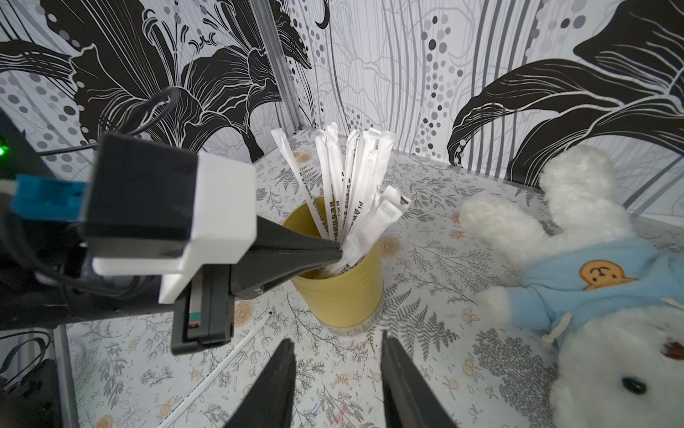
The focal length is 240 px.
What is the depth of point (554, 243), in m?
0.293
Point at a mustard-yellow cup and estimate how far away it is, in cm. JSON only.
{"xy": [343, 299], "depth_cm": 25.2}
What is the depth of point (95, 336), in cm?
42.1
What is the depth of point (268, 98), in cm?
75.3
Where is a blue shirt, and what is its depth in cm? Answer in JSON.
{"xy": [597, 280], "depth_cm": 23.7}
